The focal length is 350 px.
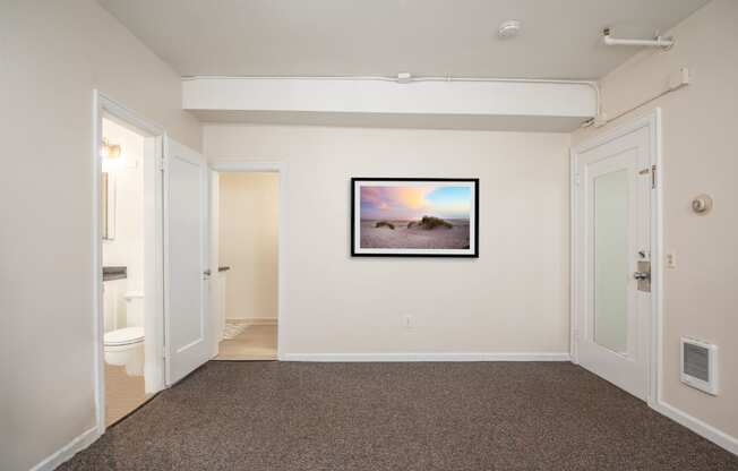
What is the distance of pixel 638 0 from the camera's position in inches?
84.7

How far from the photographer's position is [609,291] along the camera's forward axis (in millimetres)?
3029

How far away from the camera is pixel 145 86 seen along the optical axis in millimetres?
2617

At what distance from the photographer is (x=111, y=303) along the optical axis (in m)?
3.43

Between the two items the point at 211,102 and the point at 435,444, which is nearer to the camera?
the point at 435,444

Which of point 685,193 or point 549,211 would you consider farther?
point 549,211

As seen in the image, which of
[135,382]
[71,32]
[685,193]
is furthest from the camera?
[135,382]

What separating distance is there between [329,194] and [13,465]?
2759 mm

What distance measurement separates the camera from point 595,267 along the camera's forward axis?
3209mm

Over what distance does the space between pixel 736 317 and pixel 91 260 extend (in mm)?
3815

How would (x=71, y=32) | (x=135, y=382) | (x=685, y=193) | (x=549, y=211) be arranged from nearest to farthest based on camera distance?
(x=71, y=32) → (x=685, y=193) → (x=135, y=382) → (x=549, y=211)

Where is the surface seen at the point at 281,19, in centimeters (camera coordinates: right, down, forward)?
(-59, -146, 235)

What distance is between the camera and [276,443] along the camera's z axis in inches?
81.4

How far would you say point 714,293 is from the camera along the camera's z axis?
212 centimetres

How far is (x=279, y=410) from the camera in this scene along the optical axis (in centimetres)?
246

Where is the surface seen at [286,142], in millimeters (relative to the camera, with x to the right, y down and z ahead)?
(-841, -957, 3551)

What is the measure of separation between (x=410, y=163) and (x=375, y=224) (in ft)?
2.39

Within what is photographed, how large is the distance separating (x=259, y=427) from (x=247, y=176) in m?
3.87

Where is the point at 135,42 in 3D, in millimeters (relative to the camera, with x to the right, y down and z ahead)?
(-1694, -1399, 2512)

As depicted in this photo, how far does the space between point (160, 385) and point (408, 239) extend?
2.51 meters

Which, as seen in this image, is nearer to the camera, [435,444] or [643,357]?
[435,444]

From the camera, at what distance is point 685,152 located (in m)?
2.31

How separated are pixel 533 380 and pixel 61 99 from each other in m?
3.88
